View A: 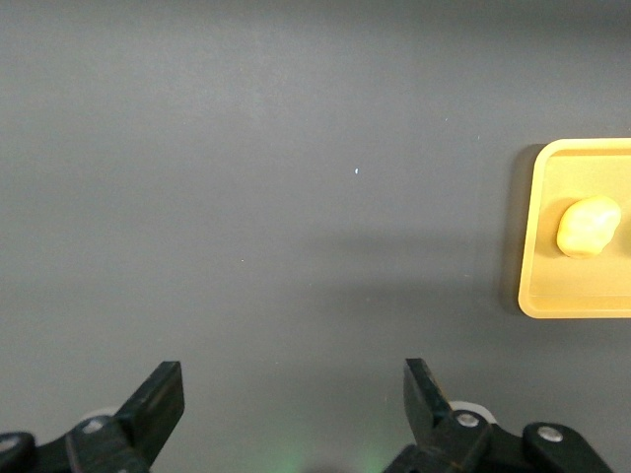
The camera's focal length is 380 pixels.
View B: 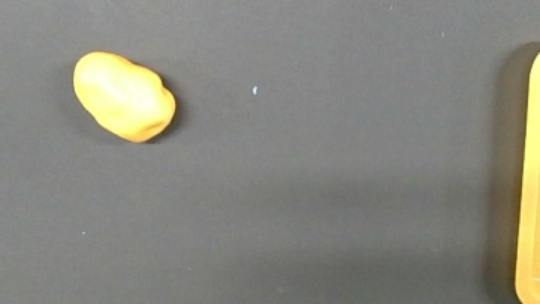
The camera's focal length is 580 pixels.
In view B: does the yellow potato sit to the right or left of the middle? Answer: Left.
